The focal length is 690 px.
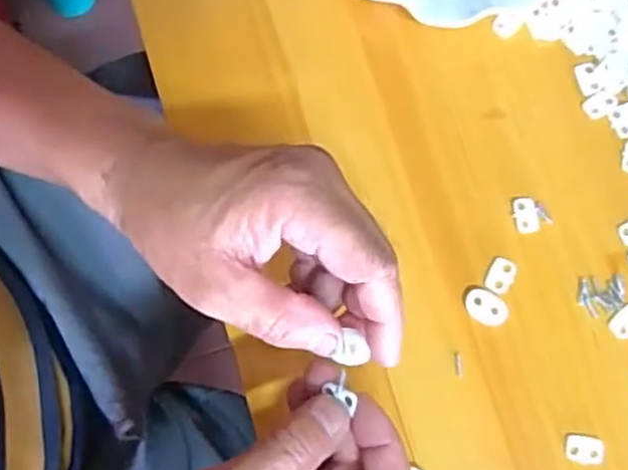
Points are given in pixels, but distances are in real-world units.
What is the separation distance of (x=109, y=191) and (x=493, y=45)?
246 mm

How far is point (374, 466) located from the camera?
0.926ft

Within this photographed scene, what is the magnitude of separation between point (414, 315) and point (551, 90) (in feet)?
0.500

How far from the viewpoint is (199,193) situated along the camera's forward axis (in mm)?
271

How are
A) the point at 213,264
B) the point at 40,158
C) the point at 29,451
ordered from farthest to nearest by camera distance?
1. the point at 29,451
2. the point at 40,158
3. the point at 213,264

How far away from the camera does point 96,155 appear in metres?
0.287

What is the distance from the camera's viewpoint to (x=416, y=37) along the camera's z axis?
414 mm

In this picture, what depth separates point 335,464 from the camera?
0.982 feet

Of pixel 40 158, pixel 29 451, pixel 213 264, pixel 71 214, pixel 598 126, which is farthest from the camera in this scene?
pixel 71 214

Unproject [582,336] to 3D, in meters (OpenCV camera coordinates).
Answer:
(0.145, 0.055, 0.372)

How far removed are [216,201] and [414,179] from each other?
16.8cm

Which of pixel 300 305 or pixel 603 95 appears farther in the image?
pixel 603 95

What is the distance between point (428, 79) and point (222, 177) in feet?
0.613

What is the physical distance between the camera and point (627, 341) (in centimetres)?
37.0

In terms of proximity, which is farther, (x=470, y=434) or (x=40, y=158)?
(x=470, y=434)

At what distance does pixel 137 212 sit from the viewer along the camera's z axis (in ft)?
0.916

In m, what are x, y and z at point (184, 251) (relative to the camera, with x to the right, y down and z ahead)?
(-0.051, 0.007, 0.270)

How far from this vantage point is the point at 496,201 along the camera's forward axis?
392mm

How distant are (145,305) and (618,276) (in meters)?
0.314

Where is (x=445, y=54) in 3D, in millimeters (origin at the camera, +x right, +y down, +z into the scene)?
(77, -105, 412)

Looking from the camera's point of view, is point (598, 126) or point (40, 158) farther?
point (598, 126)

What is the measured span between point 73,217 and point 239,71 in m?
0.163

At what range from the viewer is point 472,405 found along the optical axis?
372 mm
